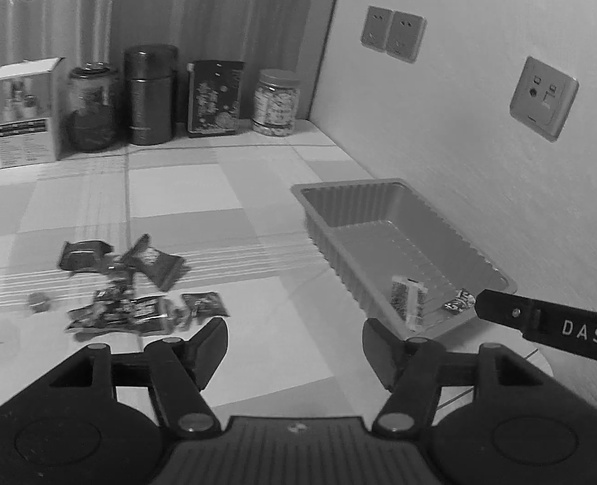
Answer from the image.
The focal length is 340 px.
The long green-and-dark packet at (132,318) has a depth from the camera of 309 mm.
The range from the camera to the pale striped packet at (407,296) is 389 mm.
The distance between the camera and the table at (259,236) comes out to 467 mm.
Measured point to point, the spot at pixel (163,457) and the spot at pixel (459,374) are 79 mm apart.
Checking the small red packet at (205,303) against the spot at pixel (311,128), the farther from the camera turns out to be the spot at pixel (311,128).
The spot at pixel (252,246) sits 448 mm from the camera.
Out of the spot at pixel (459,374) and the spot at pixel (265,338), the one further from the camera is the spot at pixel (265,338).
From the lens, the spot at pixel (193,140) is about 664 mm away.
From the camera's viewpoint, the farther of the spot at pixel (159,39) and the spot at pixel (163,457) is the spot at pixel (159,39).
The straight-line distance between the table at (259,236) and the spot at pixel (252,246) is 24 mm.
